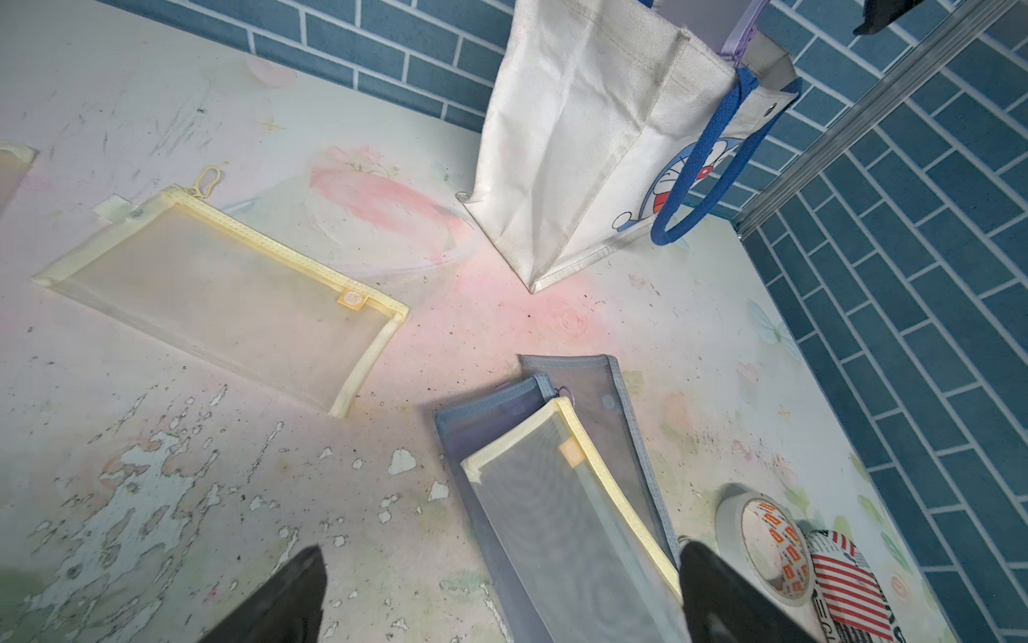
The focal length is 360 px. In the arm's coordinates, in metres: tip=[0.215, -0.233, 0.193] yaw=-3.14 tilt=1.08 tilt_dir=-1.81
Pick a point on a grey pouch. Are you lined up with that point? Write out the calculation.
Grey pouch: at (587, 380)
Going straight down, the gripper lands at: (389, 572)
Error right in the picture ≈ 0.177 m
Error up in the picture ≈ 0.165 m
Picture right, in the arm's axes = (cos(yaw), sin(yaw)) = (cos(-3.14), sin(-3.14)) = (-1.000, -0.002)
Picture up, in the arm's axes = (-sin(yaw), cos(yaw)) = (0.002, -1.000)
Move = error right · picture right + error up · picture up = 0.177 · (-1.000, -0.002) + 0.165 · (0.002, -1.000) = (-0.177, -0.165) m
New position = tip + move = (0.215, -0.233) + (-0.177, -0.165) = (0.038, -0.398) m
Length of the move = √((-0.177)² + (-0.165)²) = 0.242 m
Lined up (within 0.02 m)? 0.242 ≥ 0.02, so no
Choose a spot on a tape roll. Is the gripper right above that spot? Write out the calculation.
Tape roll: at (758, 532)
Going straight down, the gripper lands at: (389, 572)
Error right in the picture ≈ 0.366 m
Error up in the picture ≈ 0.035 m
Picture right, in the arm's axes = (cos(yaw), sin(yaw)) = (cos(-3.14), sin(-3.14)) = (-1.000, -0.002)
Picture up, in the arm's axes = (-sin(yaw), cos(yaw)) = (0.002, -1.000)
Move = error right · picture right + error up · picture up = 0.366 · (-1.000, -0.002) + 0.035 · (0.002, -1.000) = (-0.366, -0.036) m
New position = tip + move = (0.215, -0.233) + (-0.366, -0.036) = (-0.151, -0.269) m
Length of the move = √((-0.366)² + (-0.036)²) = 0.368 m
Lined up (within 0.02 m)? 0.368 ≥ 0.02, so no
